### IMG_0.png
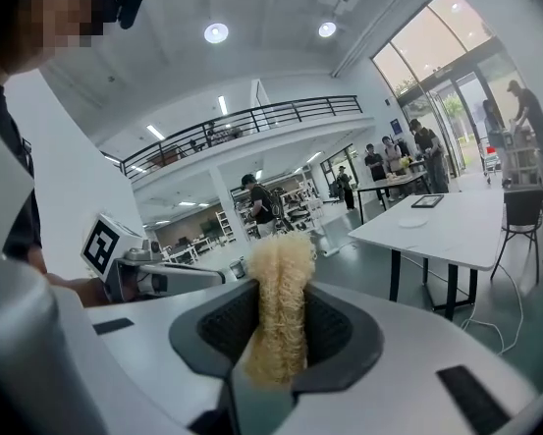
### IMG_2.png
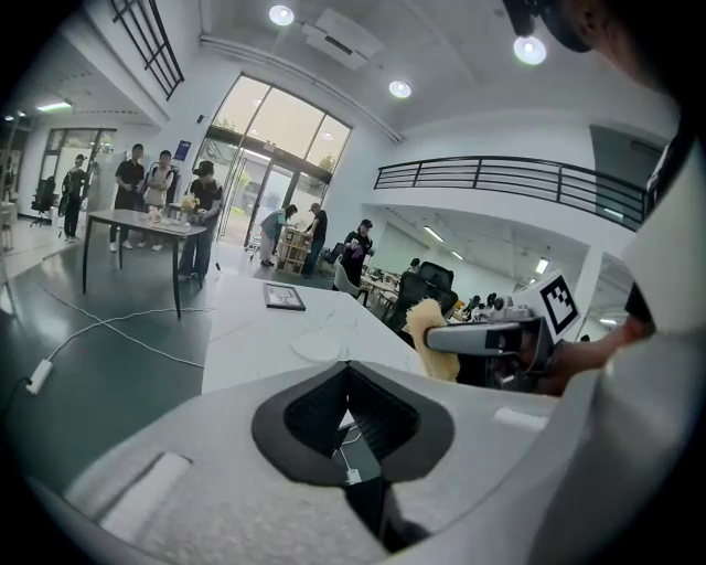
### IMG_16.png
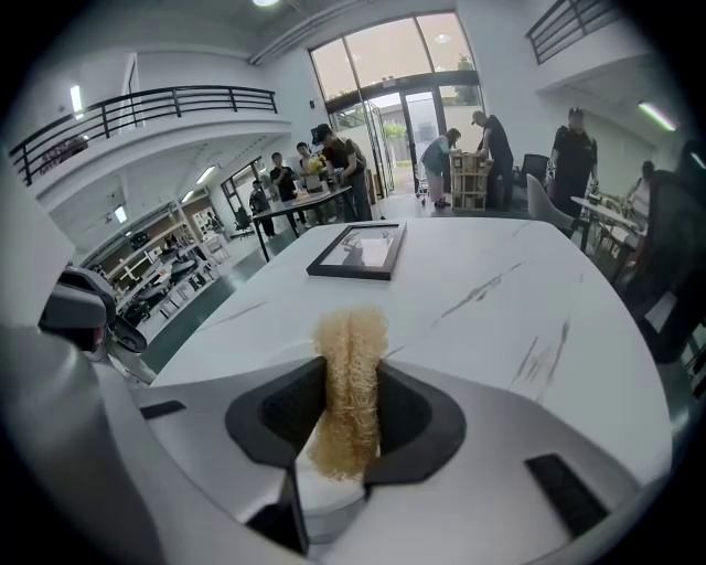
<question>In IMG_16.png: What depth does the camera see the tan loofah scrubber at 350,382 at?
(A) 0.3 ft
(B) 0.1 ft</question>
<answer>A</answer>
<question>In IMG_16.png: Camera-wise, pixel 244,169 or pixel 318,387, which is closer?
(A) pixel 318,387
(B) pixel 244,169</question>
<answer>A</answer>
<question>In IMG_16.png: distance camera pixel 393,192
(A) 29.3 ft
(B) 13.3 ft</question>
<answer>B</answer>
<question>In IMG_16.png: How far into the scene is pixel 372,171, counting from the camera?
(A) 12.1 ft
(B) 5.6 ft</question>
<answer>A</answer>
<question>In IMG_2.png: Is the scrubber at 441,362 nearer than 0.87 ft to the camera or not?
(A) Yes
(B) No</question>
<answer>A</answer>
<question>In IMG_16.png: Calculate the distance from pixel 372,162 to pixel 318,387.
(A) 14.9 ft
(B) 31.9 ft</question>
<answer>A</answer>
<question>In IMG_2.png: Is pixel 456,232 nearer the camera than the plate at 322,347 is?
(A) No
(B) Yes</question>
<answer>A</answer>
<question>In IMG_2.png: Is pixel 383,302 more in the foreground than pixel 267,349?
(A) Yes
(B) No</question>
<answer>B</answer>
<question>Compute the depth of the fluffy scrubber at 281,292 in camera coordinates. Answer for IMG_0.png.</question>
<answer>0.3 ft.</answer>
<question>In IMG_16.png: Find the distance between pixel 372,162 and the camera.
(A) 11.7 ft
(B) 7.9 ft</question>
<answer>A</answer>
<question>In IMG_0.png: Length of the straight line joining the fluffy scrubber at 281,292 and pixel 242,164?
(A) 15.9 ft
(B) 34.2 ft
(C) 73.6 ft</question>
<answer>A</answer>
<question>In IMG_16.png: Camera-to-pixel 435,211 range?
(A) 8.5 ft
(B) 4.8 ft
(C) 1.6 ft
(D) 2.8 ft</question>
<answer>A</answer>
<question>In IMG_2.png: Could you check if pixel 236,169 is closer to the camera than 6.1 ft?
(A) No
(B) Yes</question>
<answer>A</answer>
